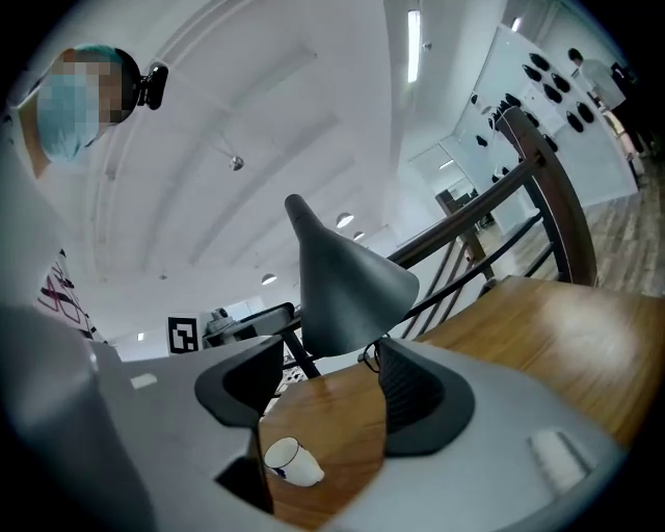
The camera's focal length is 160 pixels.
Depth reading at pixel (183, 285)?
approx. 3.81 m
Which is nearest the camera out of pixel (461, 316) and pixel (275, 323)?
pixel (275, 323)
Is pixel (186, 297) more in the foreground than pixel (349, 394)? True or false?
false
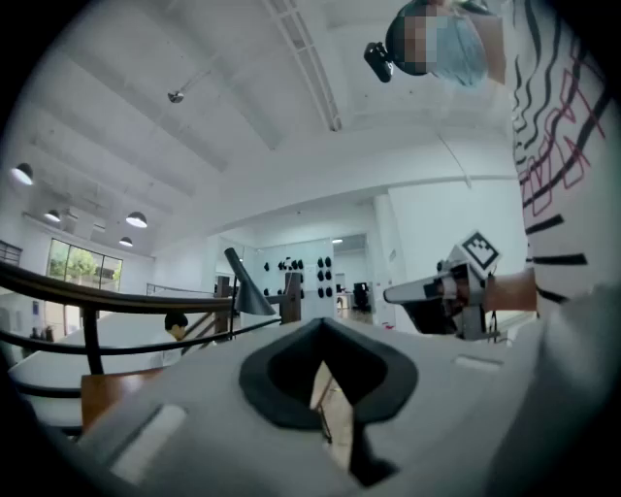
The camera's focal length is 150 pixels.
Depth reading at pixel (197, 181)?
approx. 3.03 m
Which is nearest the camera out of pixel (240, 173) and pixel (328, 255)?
pixel (240, 173)
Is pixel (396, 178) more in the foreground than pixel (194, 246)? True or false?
true
